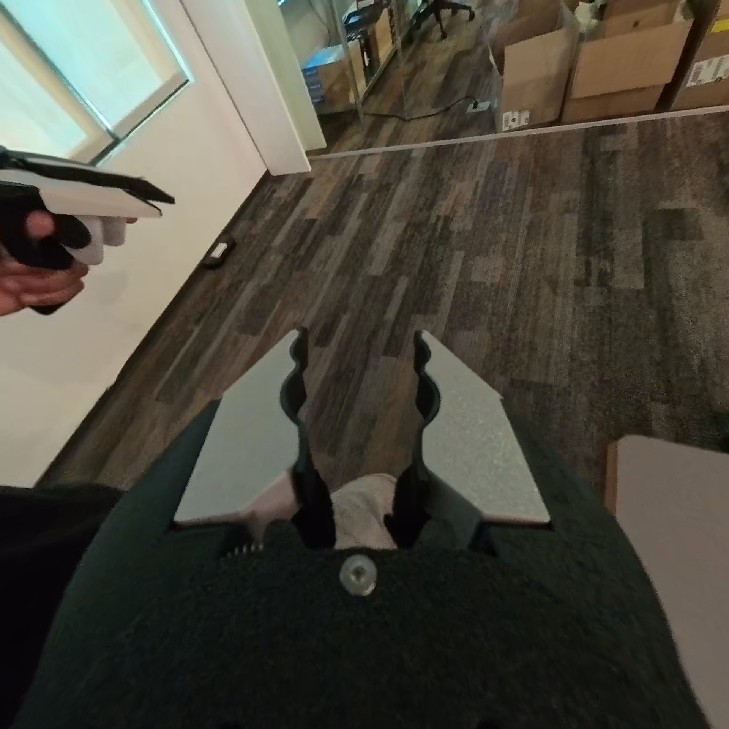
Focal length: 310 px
How far from the camera would you say the spot at 513,175 is?
(a) 3.11 m
(b) 1.07 m
(c) 1.82 m
(d) 0.62 m
Answer:
(c)
How far from the camera would you say the spot at 604,390 is?
(a) 1.12 m
(b) 1.76 m
Answer:
(a)
How far from the camera would you say the spot at 606,147 is?
(a) 1.04 m
(b) 1.72 m
Answer:
(b)
How far from the camera would you say the spot at 264,190 is?
(a) 4.13 m
(b) 6.62 m
(c) 1.61 m
(d) 2.58 m
Answer:
(d)
How far from the camera would you say the spot at 330,534 is?
(a) 0.59 m
(b) 0.15 m
(c) 0.30 m
(d) 0.08 m
Answer:
(c)
